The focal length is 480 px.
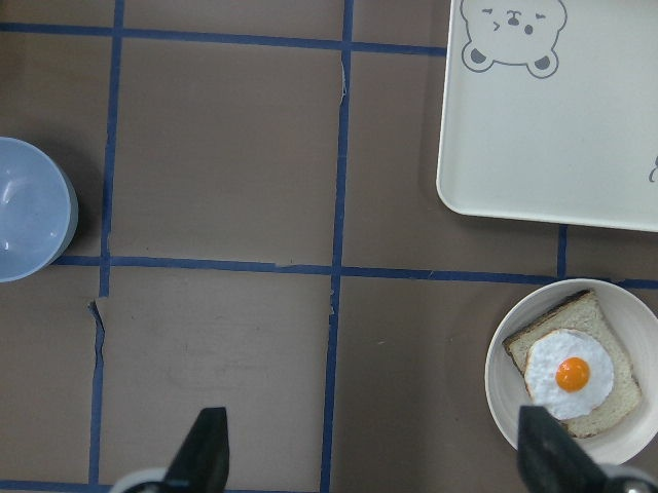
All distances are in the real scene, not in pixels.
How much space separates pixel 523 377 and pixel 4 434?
53.7cm

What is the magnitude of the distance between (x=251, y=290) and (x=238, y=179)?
117mm

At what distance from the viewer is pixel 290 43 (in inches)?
19.72

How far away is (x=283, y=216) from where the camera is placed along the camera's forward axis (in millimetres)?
499

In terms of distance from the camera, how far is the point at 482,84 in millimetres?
505

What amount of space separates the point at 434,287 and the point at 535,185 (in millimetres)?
152

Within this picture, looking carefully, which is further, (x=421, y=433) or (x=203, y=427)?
(x=421, y=433)

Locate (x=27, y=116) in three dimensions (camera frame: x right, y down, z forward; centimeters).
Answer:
(-31.5, -13.7, 49.1)

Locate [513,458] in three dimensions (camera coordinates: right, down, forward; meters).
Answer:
(0.193, 0.223, 0.505)

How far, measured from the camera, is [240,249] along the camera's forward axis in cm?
49.7

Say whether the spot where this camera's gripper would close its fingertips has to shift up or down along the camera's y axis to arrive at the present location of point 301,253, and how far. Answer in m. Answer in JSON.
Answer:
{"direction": "up", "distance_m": 0.053}

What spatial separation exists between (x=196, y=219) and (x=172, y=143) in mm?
83

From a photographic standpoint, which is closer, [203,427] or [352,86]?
[203,427]

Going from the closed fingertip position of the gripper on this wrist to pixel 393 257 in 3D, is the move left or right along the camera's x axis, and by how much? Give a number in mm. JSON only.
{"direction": "right", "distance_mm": 52}

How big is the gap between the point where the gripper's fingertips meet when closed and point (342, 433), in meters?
0.365

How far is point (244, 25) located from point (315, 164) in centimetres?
16.4

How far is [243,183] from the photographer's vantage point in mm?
498

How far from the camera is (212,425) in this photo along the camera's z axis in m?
0.133

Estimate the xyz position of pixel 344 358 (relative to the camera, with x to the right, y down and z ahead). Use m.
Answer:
(0.014, 0.116, 0.500)

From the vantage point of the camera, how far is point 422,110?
50.4cm

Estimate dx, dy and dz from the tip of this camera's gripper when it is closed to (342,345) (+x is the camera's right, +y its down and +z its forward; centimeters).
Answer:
(-0.1, 4.5, 34.0)

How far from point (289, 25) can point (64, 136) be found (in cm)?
26.1

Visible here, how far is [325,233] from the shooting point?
500 mm

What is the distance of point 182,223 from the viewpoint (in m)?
0.496
